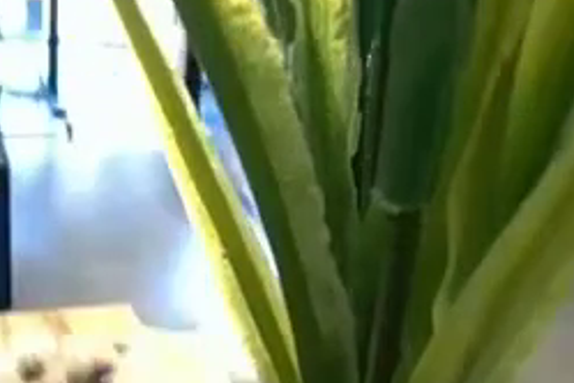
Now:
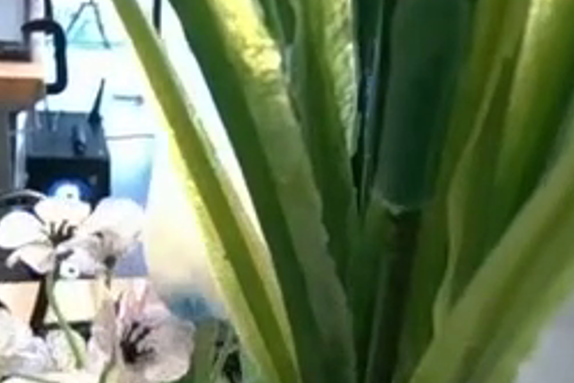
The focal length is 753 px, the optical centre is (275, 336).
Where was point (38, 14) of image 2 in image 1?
out of view
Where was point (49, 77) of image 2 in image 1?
out of view
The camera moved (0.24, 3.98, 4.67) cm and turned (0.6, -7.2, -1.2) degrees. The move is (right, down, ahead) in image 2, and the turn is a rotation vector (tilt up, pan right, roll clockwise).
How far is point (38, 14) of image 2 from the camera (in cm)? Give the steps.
Match in image 1: out of view, so can't triangulate
Depth ≈ 190.6 cm
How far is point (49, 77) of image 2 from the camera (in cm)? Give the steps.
Match in image 1: out of view, so can't triangulate
Depth ≈ 154.7 cm
